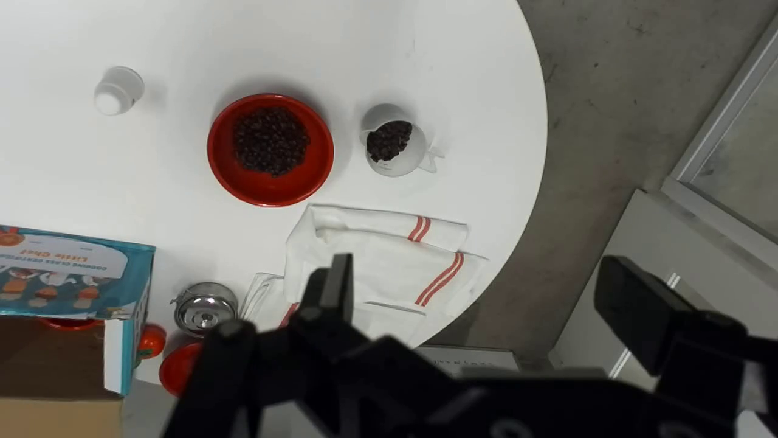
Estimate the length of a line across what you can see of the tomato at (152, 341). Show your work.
Real size ≈ 5.6 cm
Edge pixels: (146, 359), (158, 326)
Size in pixels = √((158 - 146)² + (359 - 326)²) = 35 px
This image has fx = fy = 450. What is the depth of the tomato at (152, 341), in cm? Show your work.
Distance from the camera = focal length × real size / size in pixels = 450 × 5.6 / 35 = 72.0 cm
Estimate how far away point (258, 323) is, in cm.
79.4
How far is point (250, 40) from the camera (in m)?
0.550
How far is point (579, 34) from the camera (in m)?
1.206
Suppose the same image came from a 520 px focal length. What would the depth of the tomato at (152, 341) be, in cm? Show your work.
Distance from the camera = focal length × real size / size in pixels = 520 × 5.6 / 35 = 83.2 cm
